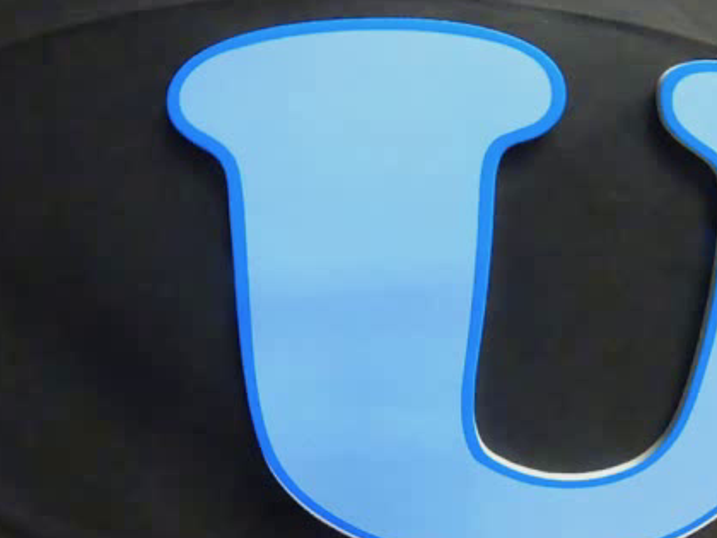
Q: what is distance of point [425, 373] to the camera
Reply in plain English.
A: I'd estimate 247 mm.
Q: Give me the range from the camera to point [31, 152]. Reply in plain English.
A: About 256 mm from the camera.
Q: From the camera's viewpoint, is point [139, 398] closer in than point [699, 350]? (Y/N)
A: N
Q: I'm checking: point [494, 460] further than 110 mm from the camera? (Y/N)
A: Y
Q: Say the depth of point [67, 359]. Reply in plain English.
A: Estimated at 287 mm.
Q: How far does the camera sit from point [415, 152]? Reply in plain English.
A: The camera is 223 mm from point [415, 152].
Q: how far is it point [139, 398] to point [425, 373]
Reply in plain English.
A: Around 163 mm, point to point.
